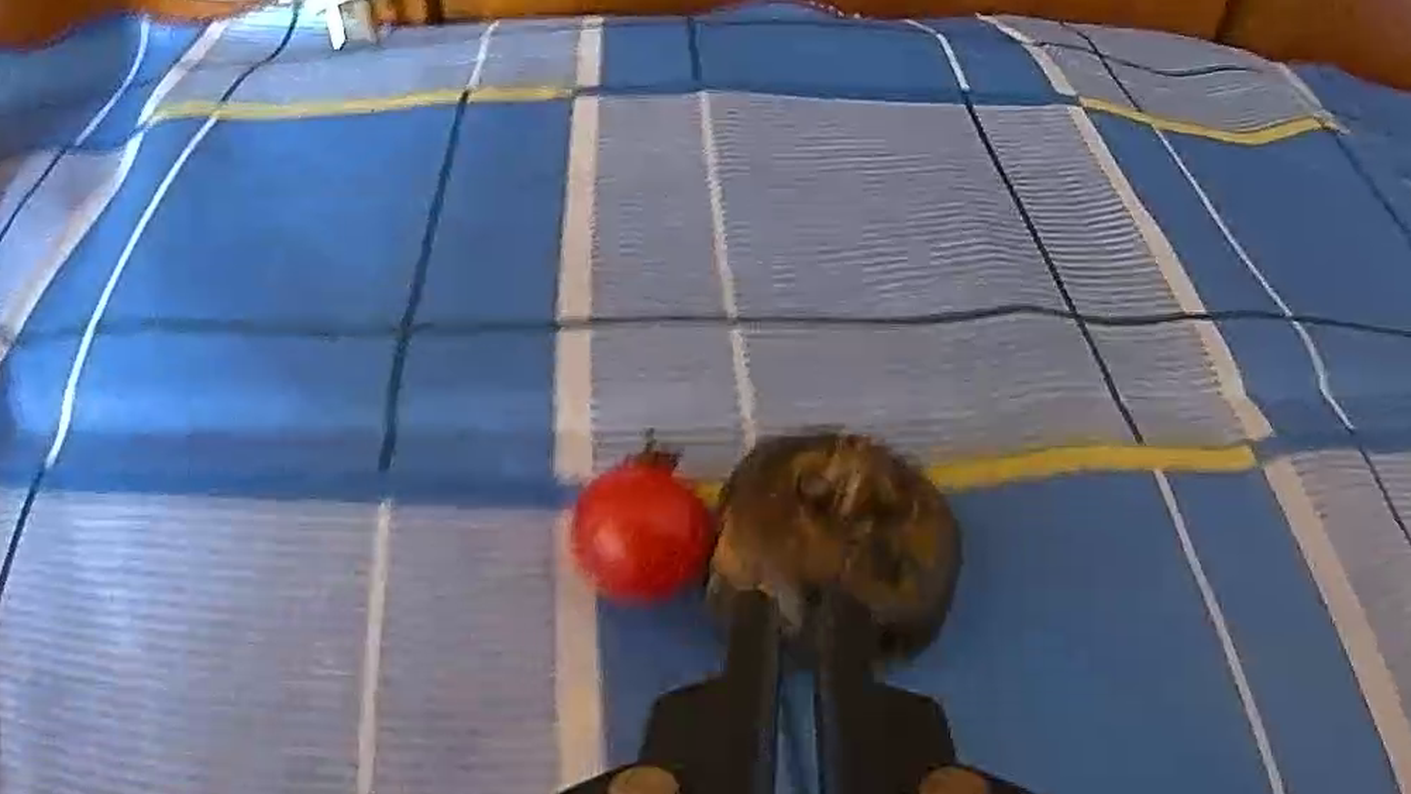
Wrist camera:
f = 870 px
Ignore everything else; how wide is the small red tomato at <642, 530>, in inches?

1.0 inches

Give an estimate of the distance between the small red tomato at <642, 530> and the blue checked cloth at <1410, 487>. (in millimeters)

212 millimeters

